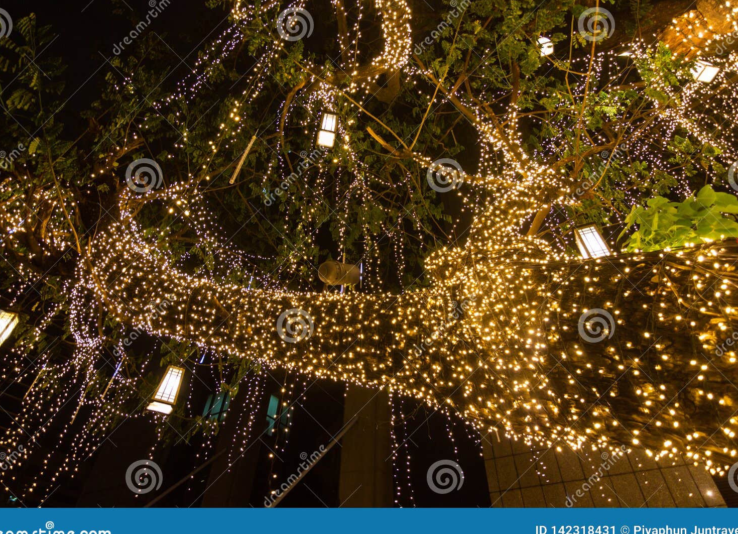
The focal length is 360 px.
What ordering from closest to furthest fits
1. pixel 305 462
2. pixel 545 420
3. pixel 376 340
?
pixel 545 420 < pixel 376 340 < pixel 305 462

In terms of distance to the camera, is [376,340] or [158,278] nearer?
[376,340]

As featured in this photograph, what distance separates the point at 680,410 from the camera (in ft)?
4.35

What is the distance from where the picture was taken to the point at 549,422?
1626mm

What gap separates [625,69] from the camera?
2831 mm

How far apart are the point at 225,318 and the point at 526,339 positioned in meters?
1.75

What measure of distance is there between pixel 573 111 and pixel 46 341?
493 centimetres

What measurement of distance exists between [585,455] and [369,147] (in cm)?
344

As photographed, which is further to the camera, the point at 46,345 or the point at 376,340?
the point at 46,345

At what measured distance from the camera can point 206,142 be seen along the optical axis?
132 inches

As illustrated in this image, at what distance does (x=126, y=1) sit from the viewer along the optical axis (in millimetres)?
2959

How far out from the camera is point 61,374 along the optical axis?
3.46 metres

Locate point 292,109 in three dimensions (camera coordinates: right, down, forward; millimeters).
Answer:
(-800, -1649, 3746)

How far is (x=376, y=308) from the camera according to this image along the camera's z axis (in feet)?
7.03

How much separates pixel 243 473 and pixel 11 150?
6029mm

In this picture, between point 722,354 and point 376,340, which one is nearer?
point 722,354

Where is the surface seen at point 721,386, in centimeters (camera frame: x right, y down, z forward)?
(123, 42, 126)

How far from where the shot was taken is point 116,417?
310 cm

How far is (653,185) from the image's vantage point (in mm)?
3137

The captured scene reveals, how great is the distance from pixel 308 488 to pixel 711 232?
538cm

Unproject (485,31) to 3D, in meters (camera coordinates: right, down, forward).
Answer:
(0.97, -1.95, 2.95)

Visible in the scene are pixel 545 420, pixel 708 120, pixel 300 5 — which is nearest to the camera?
pixel 545 420

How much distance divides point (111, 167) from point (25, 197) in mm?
548
